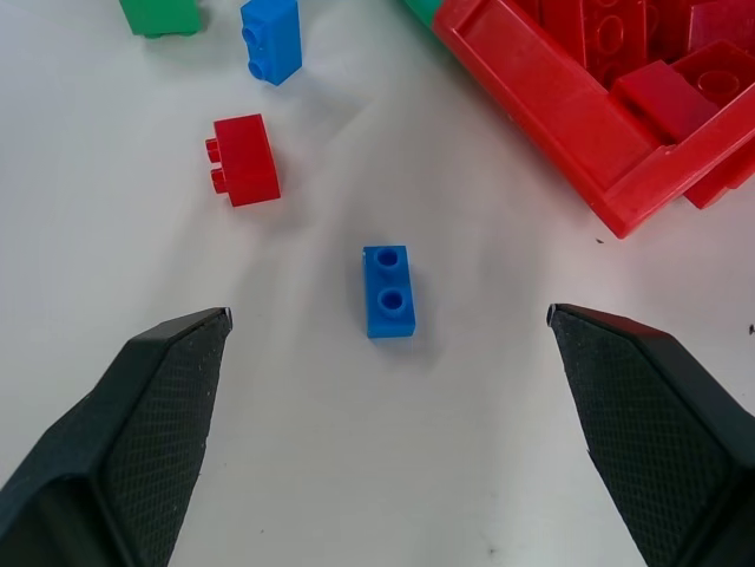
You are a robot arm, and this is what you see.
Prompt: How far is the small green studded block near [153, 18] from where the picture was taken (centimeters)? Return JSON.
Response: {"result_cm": 21.8}

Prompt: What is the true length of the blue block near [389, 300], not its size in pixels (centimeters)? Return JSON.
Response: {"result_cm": 3.2}

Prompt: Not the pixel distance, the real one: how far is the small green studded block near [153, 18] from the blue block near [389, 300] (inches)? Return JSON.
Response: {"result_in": 7.0}

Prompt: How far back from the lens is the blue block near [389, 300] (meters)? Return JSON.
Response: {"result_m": 0.162}

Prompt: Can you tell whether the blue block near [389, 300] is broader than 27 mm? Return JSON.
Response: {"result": false}

